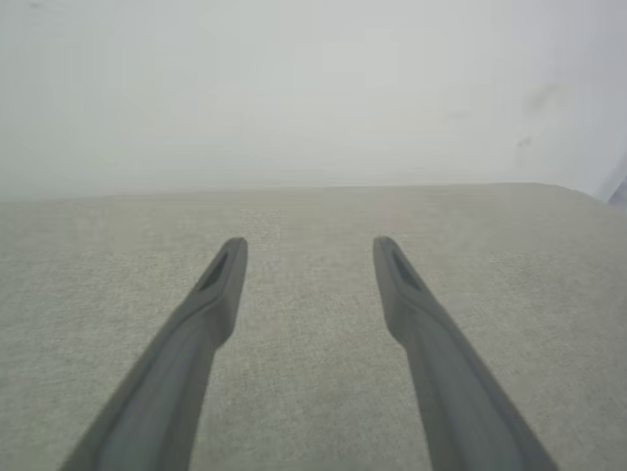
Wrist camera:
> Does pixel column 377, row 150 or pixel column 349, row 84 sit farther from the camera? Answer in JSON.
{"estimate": "pixel column 377, row 150"}
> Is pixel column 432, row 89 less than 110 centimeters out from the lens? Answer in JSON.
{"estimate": true}
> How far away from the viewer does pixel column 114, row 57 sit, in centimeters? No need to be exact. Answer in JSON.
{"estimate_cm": 39}
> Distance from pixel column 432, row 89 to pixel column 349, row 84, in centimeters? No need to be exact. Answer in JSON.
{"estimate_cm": 16}
